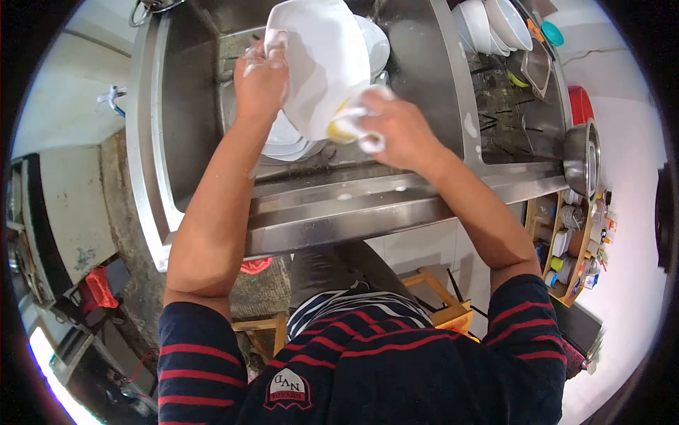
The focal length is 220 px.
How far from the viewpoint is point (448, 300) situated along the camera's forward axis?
110.4 cm

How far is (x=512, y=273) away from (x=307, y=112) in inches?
15.37

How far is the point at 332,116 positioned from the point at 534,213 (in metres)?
2.207

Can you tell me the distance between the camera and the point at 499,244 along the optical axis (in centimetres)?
25.4

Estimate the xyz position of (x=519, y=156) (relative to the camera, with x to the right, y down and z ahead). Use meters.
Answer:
(0.636, -0.217, 0.555)

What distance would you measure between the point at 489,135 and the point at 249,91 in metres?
0.675

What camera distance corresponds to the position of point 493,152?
562 mm

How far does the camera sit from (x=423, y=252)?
4.871ft

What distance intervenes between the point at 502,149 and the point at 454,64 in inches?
16.95

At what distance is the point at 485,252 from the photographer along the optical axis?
28.5cm

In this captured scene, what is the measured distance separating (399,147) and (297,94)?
15.1 centimetres

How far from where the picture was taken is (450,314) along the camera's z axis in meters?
1.001

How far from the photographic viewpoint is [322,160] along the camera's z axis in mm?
554

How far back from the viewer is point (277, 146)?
46.2 centimetres

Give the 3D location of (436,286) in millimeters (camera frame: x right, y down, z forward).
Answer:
(587, 424, 1207)

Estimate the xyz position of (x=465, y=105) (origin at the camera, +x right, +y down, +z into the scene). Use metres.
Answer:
(0.225, -0.201, 0.308)

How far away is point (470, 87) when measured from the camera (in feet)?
0.977
